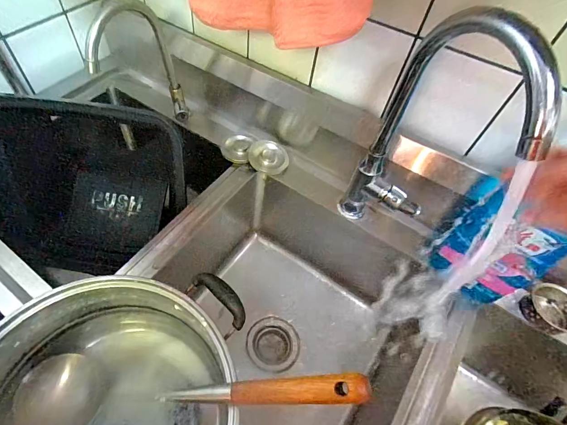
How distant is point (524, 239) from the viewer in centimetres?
46.5

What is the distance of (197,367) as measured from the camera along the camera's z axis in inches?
17.78

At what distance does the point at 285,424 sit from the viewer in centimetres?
66.6

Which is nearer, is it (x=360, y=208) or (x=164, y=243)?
(x=164, y=243)

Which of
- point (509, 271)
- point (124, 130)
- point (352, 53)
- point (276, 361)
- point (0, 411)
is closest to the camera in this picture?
point (0, 411)

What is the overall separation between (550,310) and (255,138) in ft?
1.970

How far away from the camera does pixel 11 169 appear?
0.672 m

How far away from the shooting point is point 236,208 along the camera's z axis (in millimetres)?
729

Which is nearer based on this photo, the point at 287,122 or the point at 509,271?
the point at 509,271

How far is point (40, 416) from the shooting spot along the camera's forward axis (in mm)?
371

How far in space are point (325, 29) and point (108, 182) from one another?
0.615 m

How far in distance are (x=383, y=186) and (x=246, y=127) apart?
0.412 meters

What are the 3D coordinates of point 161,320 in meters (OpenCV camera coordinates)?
(-0.174, 0.153, 0.467)

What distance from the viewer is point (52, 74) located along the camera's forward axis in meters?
0.774

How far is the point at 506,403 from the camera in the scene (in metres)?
0.720

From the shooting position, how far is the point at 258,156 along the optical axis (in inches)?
27.20

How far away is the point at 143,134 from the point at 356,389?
2.499 feet

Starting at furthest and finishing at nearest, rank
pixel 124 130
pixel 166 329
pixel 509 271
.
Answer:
pixel 124 130, pixel 509 271, pixel 166 329

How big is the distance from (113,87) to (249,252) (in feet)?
1.829

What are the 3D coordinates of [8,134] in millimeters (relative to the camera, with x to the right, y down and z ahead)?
(-570, -162, 650)

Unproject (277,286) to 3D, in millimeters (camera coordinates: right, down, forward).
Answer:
(-19, 201, 919)

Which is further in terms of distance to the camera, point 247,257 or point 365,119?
point 247,257

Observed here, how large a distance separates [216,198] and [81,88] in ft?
1.524
